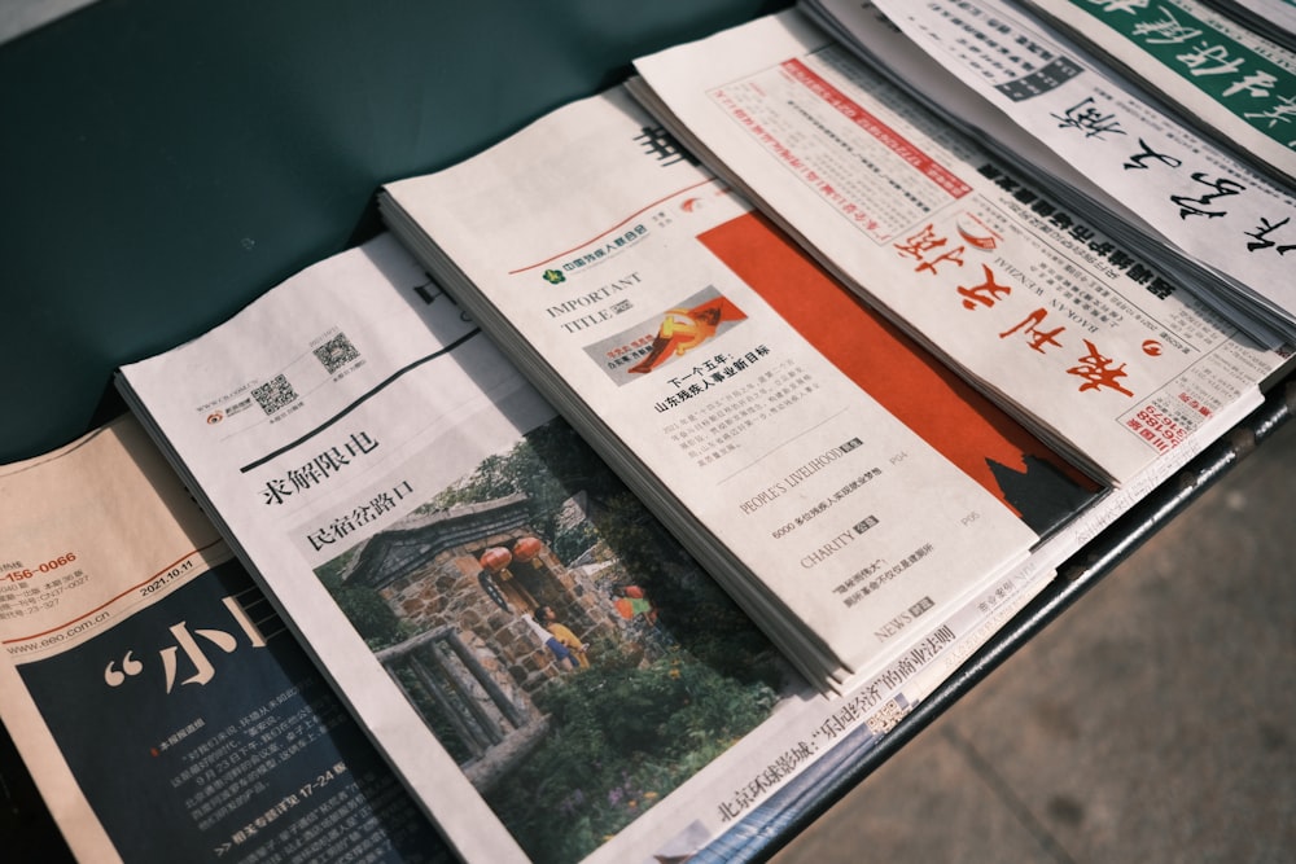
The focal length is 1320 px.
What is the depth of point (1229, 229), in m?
0.74
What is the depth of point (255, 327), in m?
0.72
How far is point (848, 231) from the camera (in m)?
0.75
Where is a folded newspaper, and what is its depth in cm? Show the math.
Position in the image: (717, 380)
Opposite edges: (478, 157), (955, 602)
Apparent size = sqrt((955 - 478)^2 + (602 - 157)^2) = 652 px
Real size: about 34.0 cm
Distance from the camera = focal length * real size / apparent size = 1320 * 34.0 / 652 = 68.8 cm
